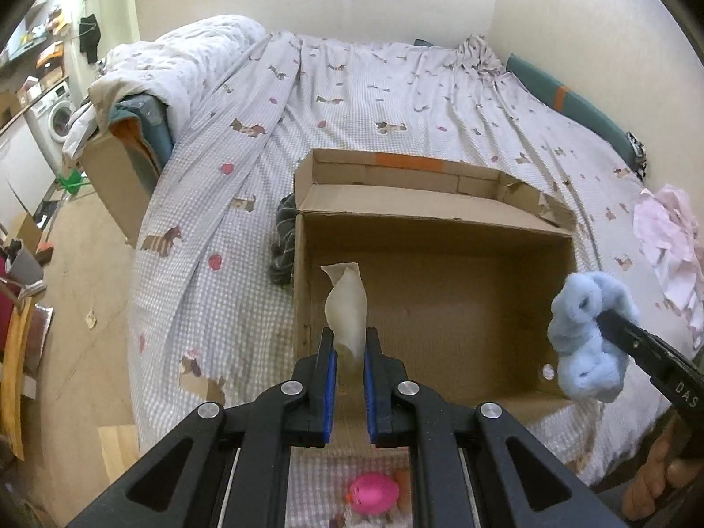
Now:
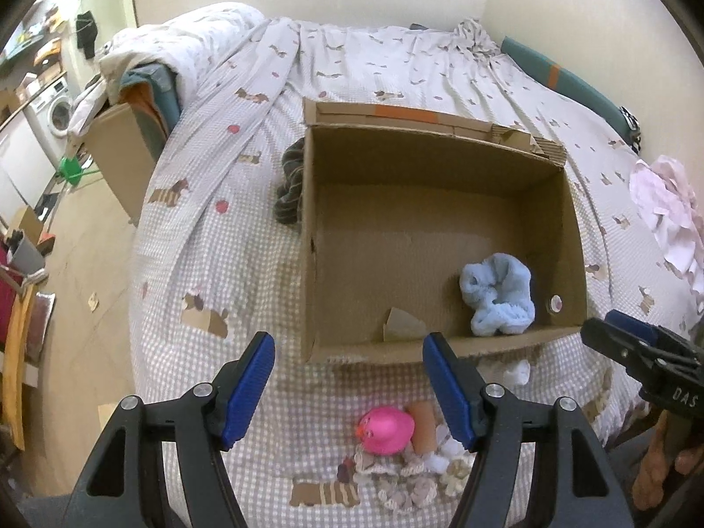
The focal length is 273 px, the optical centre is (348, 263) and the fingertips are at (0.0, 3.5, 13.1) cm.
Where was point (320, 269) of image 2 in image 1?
[314, 343]
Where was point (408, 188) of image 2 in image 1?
[406, 257]
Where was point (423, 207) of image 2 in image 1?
[421, 277]
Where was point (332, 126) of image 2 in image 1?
[324, 212]
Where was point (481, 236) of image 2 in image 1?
[479, 303]
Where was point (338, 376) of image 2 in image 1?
[330, 448]
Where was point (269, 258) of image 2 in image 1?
[263, 325]
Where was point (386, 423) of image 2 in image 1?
[373, 492]
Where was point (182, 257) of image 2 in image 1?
[177, 316]
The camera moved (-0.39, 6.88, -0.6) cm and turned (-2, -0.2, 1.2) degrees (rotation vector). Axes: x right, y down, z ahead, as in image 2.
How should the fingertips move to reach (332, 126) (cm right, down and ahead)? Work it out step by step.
Match in image 1: (324, 212)
Lens distortion: too large to triangulate
Depth by eye ≈ 20.4 cm
Right of the camera ≈ -1.3 cm
Down from the camera ≈ -11.3 cm
From the fingertips = (right, down, depth) − fingertips = (-1.3, -11.3, 20.4) − (0.0, 3.5, 13.1) = (-1.3, -14.8, 7.3) cm
Between the fingers? no
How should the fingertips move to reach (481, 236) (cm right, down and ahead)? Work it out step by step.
Match in image 1: (479, 303)
Lens distortion: too large to triangulate
Depth by eye ≈ 30.8 cm
Right of the camera ≈ 16.5 cm
Down from the camera ≈ -3.4 cm
From the fingertips = (right, down, depth) − fingertips = (16.5, -3.4, 30.8) − (0.0, 3.5, 13.1) = (16.5, -6.9, 17.7) cm
Between the fingers? no
